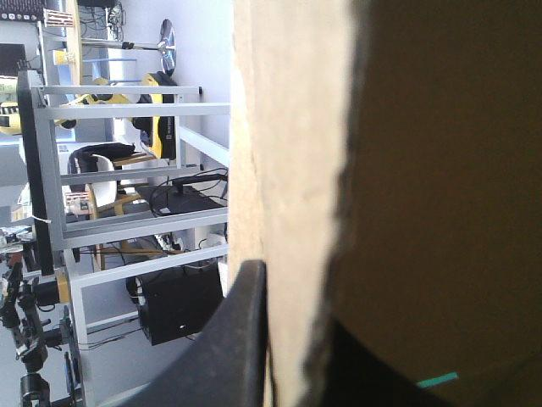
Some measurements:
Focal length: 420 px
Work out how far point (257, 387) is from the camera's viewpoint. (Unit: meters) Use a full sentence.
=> The distance between the camera and point (257, 387) comes out to 0.06 m.
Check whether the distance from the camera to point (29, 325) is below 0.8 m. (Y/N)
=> N
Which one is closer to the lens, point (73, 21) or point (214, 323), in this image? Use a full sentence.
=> Of the two, point (73, 21) and point (214, 323), the one nearest the camera is point (214, 323).
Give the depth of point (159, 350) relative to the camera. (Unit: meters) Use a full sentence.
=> From the viewpoint of this photo, point (159, 350) is 2.51 m away.
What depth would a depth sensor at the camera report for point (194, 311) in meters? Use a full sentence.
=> The distance from the camera to point (194, 311) is 2.36 m.
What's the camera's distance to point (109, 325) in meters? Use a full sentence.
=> Point (109, 325) lies at roughly 2.49 m from the camera.
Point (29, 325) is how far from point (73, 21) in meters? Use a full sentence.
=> The distance of point (73, 21) from point (29, 325) is about 2.28 m.
